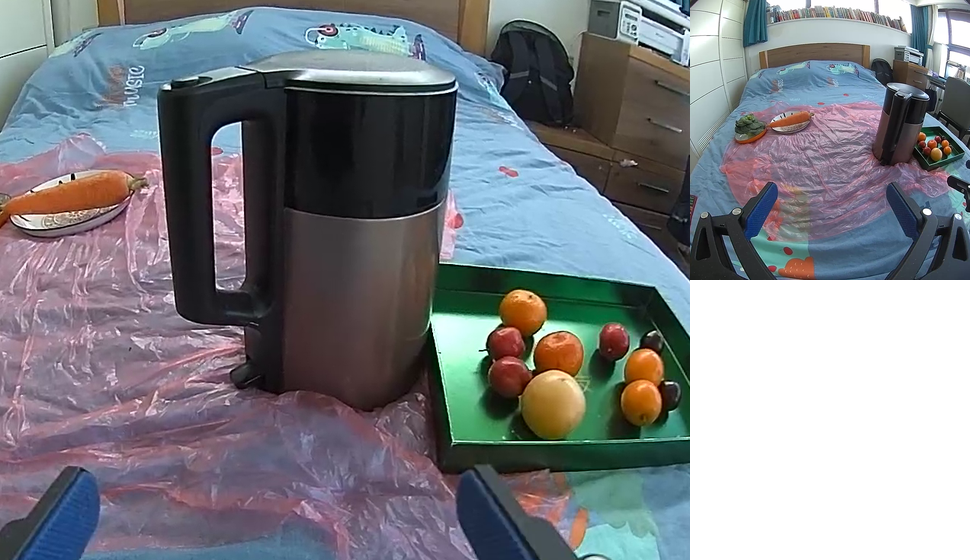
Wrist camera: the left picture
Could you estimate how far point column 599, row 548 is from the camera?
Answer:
23.8 centimeters
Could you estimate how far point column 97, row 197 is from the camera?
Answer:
55.6 centimeters
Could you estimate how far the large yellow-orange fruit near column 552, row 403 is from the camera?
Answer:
30.7 centimeters
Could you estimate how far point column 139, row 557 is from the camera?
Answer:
21.5 centimeters
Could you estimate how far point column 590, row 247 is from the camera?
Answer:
58.2 centimeters
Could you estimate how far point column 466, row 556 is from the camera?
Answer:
22.7 centimeters
